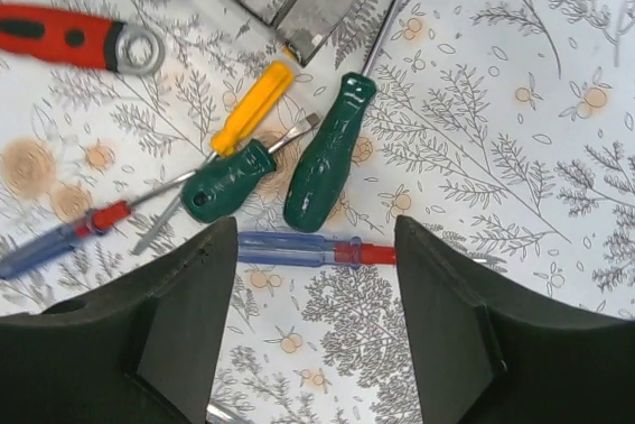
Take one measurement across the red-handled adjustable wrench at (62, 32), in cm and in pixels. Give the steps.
Actual span ≈ 3.4 cm
Opposite edges: (57, 62), (66, 10)
Span in the image = √((66 - 57)² + (62 - 10)²) = 53 px
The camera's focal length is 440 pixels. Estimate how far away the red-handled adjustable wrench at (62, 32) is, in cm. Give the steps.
Distance = focal length · actual span / span in the image = 440 · 3.4 / 53 = 28.2 cm
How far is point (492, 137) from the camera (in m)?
0.269
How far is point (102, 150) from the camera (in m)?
0.296
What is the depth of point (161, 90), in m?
0.289
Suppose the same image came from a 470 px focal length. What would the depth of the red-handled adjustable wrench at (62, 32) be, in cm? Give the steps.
Distance = focal length · actual span / span in the image = 470 · 3.4 / 53 = 30.2 cm
